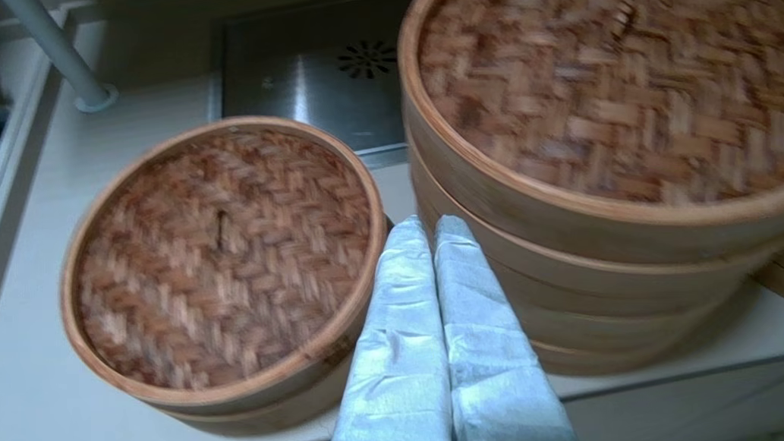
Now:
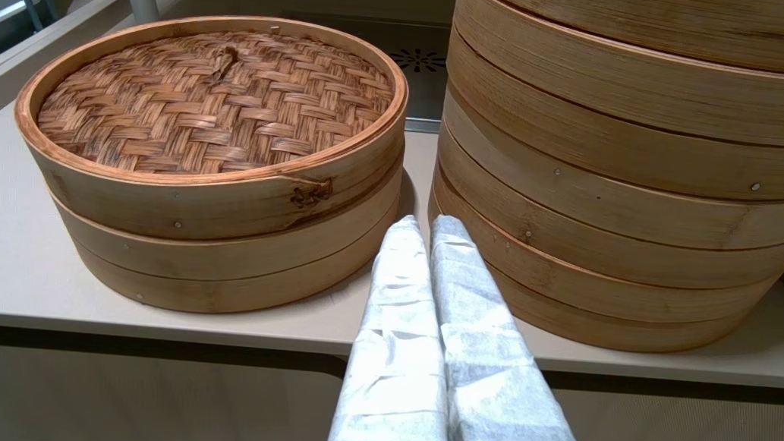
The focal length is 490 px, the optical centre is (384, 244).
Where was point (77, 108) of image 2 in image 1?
[113, 313]
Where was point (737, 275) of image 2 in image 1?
[679, 334]
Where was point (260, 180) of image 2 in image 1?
[297, 371]
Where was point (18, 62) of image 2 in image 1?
[3, 207]
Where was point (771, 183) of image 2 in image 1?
[693, 305]
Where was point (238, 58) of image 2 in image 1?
[223, 209]
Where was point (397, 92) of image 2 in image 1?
[374, 217]
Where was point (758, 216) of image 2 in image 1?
[688, 315]
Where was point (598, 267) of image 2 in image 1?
[571, 350]
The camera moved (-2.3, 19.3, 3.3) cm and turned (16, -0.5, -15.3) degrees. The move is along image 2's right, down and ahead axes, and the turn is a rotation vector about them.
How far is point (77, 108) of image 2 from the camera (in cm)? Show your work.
Same point in image 1: (113, 313)
Lens distortion: small
Corrected for the turn = (113, 313) rotated by (-16, 0.5, 15.3) degrees = (75, 379)
Disparity in y = 379 - 108 = 271 px
Pixels from centre = 379 - 244 = 135 px
Depth = (focal length * move down - pixels from centre * move ahead) / disparity = (490 * 19.3 - 135 * 3.3) / 271 = (9457 - 445.5) / 271 = 9011.5 / 271 = 33.3 cm
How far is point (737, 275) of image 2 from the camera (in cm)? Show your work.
Same point in image 1: (679, 334)
Lens distortion: small
Corrected for the turn = (679, 334) rotated by (-16, 0.5, 15.3) degrees = (664, 576)
Disparity in y = 576 - 275 = 301 px
Pixels from centre = 576 - 244 = 332 px
Depth = (focal length * move down - pixels from centre * move ahead) / disparity = (490 * 19.3 - 332 * 3.3) / 301 = (9457 - 1095.6) / 301 = 8361.4 / 301 = 27.8 cm
